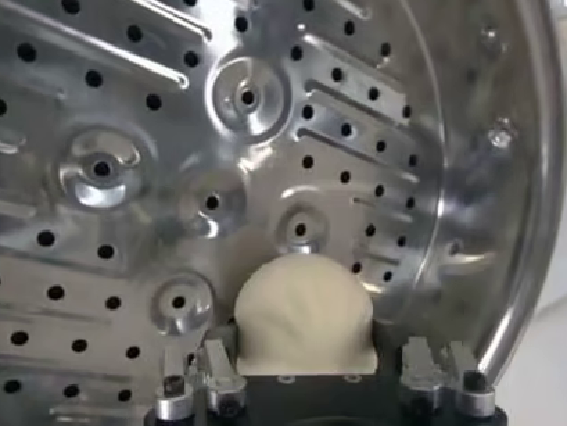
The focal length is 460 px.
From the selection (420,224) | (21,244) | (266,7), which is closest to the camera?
(21,244)

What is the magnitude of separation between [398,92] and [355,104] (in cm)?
2.8

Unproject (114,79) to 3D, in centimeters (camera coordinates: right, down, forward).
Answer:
(-6.9, -5.4, 18.8)

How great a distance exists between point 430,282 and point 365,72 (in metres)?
0.13

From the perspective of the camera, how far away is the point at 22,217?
183 millimetres

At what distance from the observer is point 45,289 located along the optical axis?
0.19 metres

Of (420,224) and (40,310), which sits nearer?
(40,310)

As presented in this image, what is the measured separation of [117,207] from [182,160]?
35 mm

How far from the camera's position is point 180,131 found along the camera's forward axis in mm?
205

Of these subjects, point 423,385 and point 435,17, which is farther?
point 435,17

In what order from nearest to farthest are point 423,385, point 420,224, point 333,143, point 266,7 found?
point 423,385 < point 266,7 < point 333,143 < point 420,224

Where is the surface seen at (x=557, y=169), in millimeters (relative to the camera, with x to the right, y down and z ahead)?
(129, -20, 213)

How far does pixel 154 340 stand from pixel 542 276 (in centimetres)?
19.4

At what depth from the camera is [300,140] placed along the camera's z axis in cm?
23.1

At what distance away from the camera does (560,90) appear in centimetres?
20.4

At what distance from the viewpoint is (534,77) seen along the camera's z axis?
0.676 feet

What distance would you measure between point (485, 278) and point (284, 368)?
11.7 centimetres

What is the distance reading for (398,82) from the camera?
0.25 meters

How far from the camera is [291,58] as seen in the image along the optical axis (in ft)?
0.72

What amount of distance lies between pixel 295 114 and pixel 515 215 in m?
0.12

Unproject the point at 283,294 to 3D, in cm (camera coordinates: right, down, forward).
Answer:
(0.0, 4.1, 23.1)

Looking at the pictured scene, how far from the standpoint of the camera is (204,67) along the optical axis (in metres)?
0.20

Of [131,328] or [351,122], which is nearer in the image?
[131,328]
